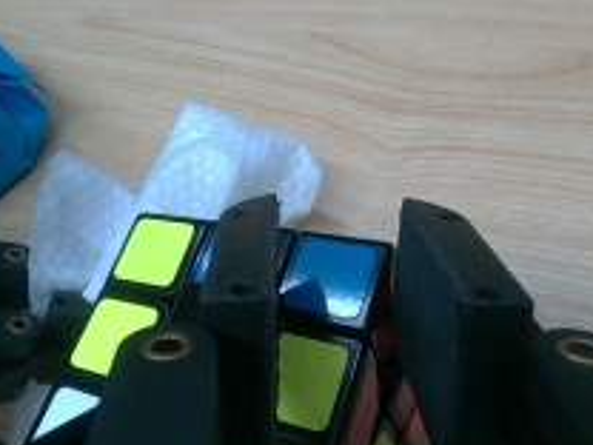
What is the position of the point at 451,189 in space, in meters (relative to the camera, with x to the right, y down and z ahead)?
(0.045, -0.009, 0.180)

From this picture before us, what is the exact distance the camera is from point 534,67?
0.647 ft

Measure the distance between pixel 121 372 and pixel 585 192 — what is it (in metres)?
0.143

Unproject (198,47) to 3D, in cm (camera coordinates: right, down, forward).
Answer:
(-4.0, -7.1, 25.1)

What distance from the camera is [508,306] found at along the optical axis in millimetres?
73

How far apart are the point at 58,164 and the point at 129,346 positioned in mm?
90

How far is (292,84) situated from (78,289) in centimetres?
11.3

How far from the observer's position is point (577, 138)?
178mm

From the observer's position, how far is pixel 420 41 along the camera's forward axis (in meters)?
0.218

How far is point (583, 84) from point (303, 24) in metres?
0.104

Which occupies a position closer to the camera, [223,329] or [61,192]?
[223,329]

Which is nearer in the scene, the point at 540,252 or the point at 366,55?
the point at 540,252

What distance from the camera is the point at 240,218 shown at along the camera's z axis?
9.6 cm

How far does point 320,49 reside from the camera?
23.0cm

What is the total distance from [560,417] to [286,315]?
50mm

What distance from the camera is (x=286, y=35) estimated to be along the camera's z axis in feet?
0.786

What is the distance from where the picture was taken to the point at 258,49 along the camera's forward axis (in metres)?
0.240

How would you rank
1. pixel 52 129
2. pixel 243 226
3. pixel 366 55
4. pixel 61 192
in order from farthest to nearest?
pixel 52 129, pixel 366 55, pixel 61 192, pixel 243 226

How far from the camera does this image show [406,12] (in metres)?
0.228

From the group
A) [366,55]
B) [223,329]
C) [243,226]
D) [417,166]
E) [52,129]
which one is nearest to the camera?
[223,329]

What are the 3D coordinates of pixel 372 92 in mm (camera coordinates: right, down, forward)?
(25, -44, 210)

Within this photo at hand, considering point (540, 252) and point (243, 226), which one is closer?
point (243, 226)

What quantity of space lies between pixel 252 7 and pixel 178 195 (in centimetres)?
12.6
